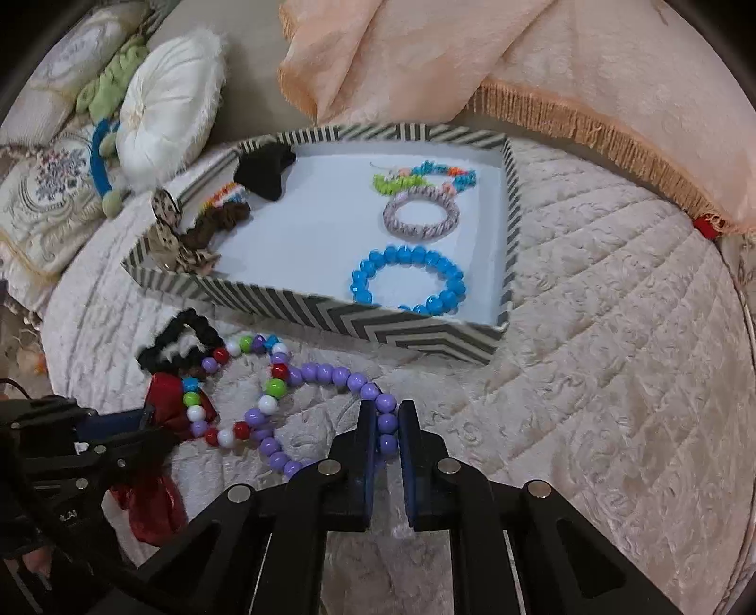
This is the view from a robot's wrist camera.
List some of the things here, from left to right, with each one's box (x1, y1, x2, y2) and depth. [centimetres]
black scrunchie: [137, 308, 225, 377]; 16.0 cm
brown scrunchie: [179, 201, 250, 250]; 21.9 cm
multicolored bead bracelet: [183, 335, 398, 478]; 12.6 cm
multicolored bead bracelet: [200, 181, 249, 211]; 28.2 cm
black fabric piece: [233, 142, 296, 201]; 22.8 cm
multicolored bead bracelet: [350, 245, 466, 316]; 15.4 cm
multicolored bead bracelet: [373, 160, 477, 196]; 22.2 cm
multicolored bead bracelet: [382, 186, 460, 241]; 18.9 cm

